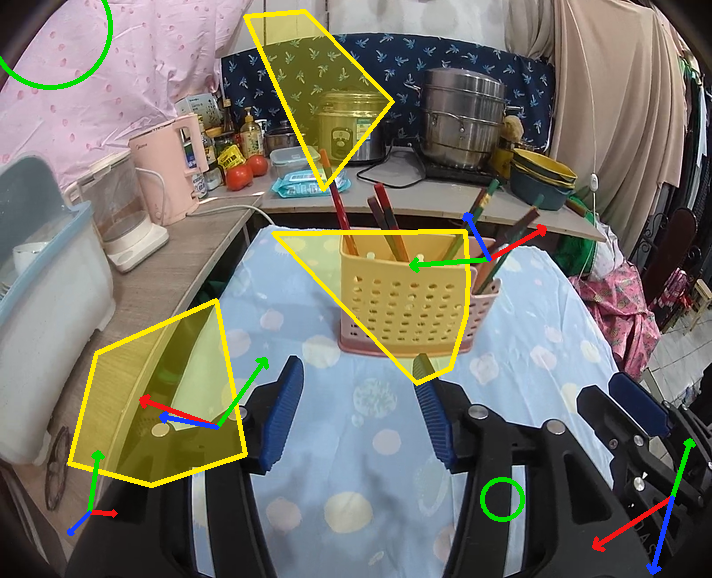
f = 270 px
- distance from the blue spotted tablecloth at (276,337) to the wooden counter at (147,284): 27 cm
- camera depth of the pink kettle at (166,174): 47 cm
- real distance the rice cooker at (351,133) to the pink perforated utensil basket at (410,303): 71 cm
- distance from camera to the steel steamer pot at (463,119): 64 cm
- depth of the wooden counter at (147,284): 38 cm
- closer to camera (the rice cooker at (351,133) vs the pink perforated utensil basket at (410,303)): the pink perforated utensil basket
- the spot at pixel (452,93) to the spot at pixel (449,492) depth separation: 39 cm
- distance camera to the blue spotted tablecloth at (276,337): 36 cm
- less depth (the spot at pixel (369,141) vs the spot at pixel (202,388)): the spot at pixel (202,388)
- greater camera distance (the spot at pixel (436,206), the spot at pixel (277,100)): the spot at pixel (277,100)
